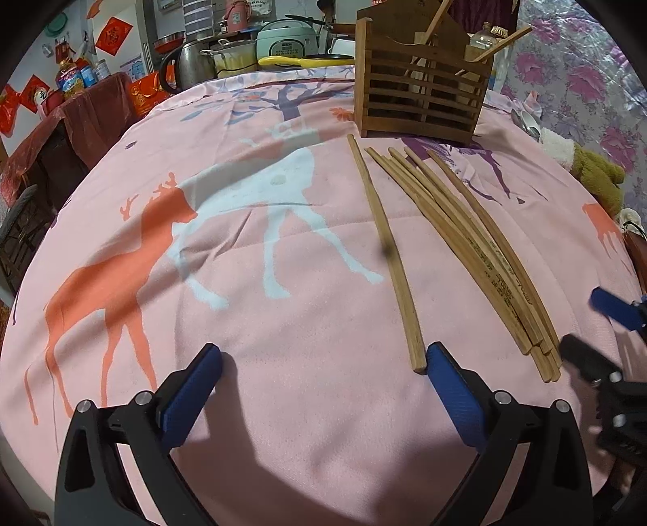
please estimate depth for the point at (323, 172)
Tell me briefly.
Approximately 18.8 centimeters.
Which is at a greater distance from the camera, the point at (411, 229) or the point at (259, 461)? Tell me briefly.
the point at (411, 229)
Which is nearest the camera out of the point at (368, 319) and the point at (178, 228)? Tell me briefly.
The point at (368, 319), by the look of it.
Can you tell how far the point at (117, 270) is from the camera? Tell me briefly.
Looks like 13.0 centimeters.
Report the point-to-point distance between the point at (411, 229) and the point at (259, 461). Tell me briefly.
About 15.7 centimeters.
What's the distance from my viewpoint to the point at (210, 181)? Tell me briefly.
Around 17.2 centimeters.
